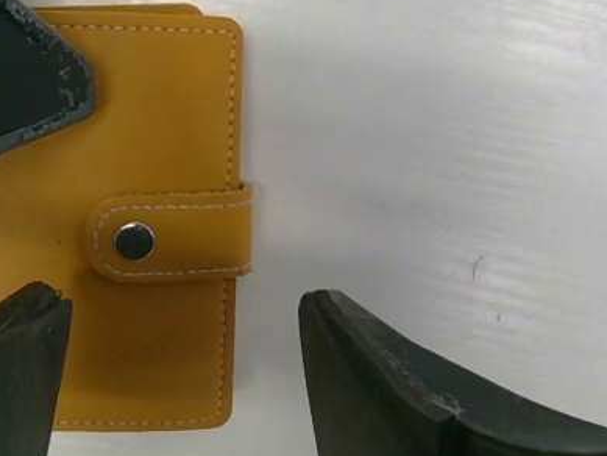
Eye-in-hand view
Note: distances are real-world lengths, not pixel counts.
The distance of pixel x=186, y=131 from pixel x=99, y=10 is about 3.5 cm.
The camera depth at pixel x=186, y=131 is 15.6 cm.
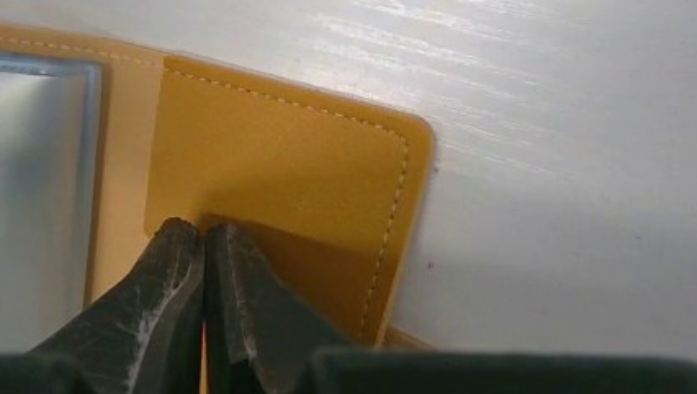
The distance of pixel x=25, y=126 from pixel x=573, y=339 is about 11.7 cm.
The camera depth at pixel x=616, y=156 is 12.4 cm.
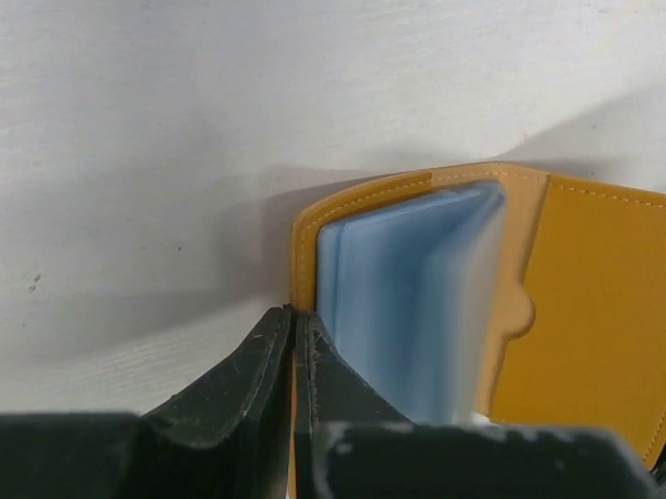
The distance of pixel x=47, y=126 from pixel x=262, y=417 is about 8.6 cm.
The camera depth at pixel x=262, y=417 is 7.8 cm.
